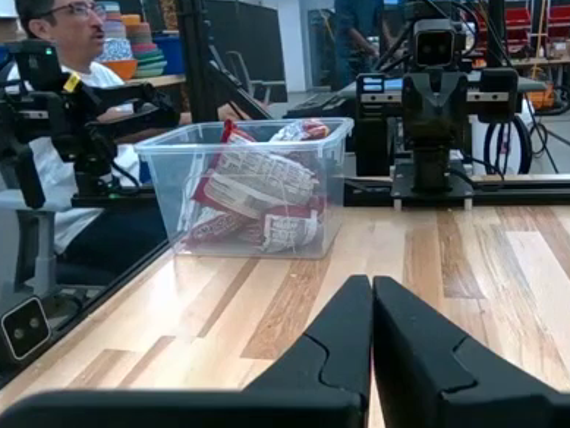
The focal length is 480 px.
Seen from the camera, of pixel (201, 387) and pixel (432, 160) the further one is pixel (432, 160).
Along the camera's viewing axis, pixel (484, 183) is 791 millimetres out.
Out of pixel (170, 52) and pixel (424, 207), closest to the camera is pixel (424, 207).
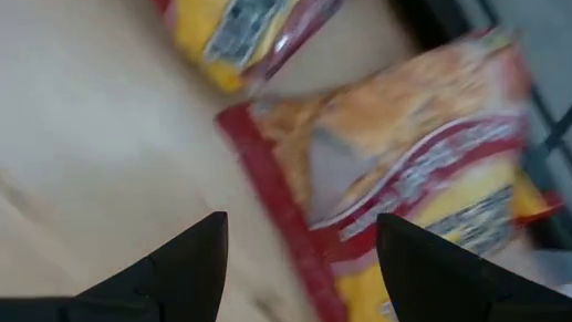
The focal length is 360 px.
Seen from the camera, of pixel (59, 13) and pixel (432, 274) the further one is pixel (59, 13).
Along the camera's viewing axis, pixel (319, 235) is 130 millimetres out.
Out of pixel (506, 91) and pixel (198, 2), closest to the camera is pixel (198, 2).
